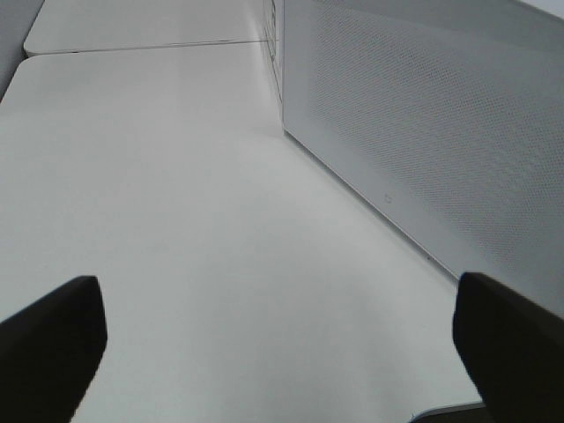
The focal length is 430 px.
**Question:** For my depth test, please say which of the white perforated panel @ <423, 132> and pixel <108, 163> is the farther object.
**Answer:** Pixel <108, 163>

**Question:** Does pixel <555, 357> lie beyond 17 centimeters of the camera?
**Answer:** No

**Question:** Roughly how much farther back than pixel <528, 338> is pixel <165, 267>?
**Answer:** About 33.4 centimeters

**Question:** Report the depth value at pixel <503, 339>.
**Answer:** About 9.9 centimeters

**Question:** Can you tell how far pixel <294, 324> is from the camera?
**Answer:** About 38.6 centimeters

